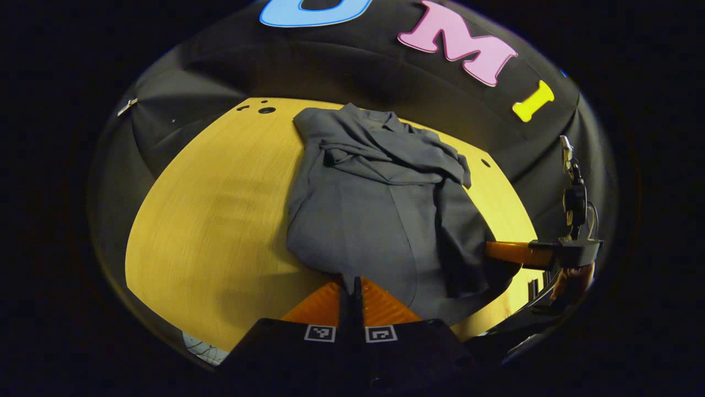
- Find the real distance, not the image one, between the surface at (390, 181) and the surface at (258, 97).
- 0.553 m
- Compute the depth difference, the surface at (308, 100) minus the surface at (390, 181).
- 0.201 m
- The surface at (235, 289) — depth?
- 0.135 m
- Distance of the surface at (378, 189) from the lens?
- 0.264 m
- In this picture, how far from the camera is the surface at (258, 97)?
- 0.433 m
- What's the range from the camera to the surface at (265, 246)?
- 0.177 m
